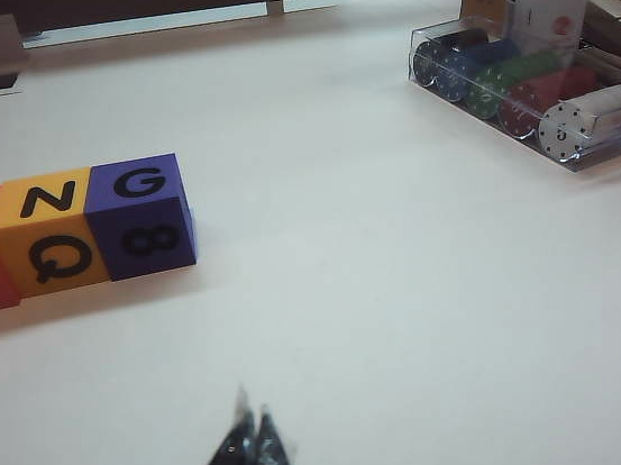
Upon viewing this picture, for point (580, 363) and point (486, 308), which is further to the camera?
point (486, 308)

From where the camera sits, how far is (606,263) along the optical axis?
293 mm

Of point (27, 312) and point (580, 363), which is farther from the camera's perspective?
point (27, 312)

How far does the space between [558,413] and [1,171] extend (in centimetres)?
42.8

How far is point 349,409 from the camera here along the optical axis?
0.230 metres

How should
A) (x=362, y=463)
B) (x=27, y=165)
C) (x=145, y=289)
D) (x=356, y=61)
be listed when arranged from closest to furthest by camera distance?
(x=362, y=463), (x=145, y=289), (x=27, y=165), (x=356, y=61)

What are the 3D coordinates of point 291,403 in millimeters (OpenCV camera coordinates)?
(-9, 78, 233)

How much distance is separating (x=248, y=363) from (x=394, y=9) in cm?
59.7

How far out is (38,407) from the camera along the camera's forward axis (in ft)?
0.787

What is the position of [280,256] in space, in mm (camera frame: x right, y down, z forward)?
(-19, 15, 314)

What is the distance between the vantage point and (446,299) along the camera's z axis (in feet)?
0.912

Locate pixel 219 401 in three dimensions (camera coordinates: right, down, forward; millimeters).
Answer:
(-42, 78, 237)

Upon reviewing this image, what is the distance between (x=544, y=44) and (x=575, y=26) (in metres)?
0.032

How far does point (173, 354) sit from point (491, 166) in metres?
0.260

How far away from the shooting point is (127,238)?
28.9 centimetres

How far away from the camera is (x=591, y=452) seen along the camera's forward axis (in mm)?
209

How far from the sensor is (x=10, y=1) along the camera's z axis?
23.95 inches

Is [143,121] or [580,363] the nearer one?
[580,363]

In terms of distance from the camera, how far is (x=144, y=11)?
0.656 metres

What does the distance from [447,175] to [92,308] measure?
252 mm

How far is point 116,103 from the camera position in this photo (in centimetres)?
51.0

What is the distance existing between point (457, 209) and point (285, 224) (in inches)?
4.50

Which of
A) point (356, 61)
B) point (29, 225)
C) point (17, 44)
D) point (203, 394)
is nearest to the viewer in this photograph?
point (203, 394)
